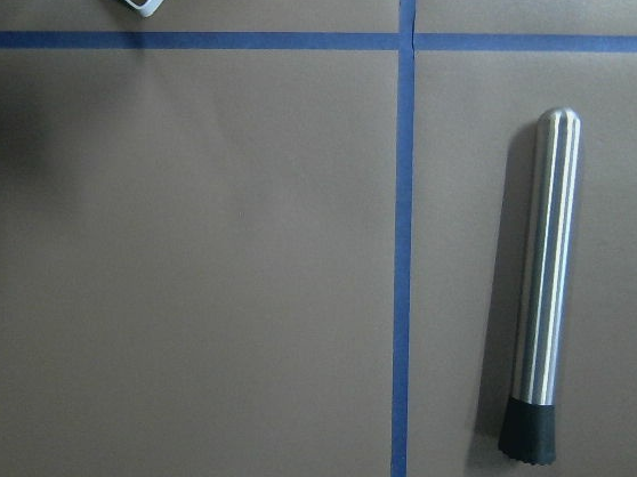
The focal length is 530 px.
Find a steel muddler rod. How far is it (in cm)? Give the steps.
Pixel: (529, 425)
Edge pixels: (526, 462), (555, 109)
Span in the image = √((555 - 526)² + (462 - 109)²) = 354 px
Physical span ≈ 20.7 cm
Distance from the camera = focal length × physical span / span in the image = 530 × 20.7 / 354 = 31.0 cm
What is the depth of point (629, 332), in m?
0.33
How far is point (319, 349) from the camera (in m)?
0.33
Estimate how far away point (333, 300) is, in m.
0.33
